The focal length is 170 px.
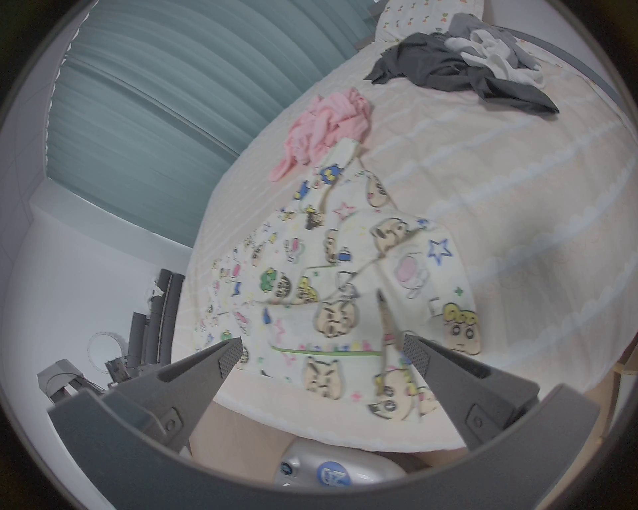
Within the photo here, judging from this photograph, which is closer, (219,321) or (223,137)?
(219,321)

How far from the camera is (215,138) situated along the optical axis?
3.761ft

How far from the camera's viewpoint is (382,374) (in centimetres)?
10.5

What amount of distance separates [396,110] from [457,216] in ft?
0.88

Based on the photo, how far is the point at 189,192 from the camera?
1493 millimetres

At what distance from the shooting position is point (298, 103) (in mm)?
768

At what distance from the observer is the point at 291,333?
0.18 metres

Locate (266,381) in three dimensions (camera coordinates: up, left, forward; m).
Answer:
(-0.198, 0.081, 0.226)

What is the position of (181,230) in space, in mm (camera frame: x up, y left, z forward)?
(319, 1798, 1882)

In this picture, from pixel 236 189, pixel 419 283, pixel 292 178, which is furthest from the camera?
pixel 236 189

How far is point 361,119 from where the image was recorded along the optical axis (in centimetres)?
27.2

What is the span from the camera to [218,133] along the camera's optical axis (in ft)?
3.67

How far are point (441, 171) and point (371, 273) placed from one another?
0.15 meters

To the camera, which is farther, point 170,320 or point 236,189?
point 170,320

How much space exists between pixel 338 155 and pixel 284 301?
0.25 m

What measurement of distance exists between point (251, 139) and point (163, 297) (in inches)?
82.13

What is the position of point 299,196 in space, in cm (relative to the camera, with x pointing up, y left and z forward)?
(10.3, 3.3, 29.2)

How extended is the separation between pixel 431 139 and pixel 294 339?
0.32 m

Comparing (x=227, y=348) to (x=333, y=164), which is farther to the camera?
(x=333, y=164)

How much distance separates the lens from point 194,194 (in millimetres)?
1530

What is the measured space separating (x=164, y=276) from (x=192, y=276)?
172.3cm

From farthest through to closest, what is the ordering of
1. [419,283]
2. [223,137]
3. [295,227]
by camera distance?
[223,137] → [295,227] → [419,283]

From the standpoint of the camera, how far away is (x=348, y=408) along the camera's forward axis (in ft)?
0.48
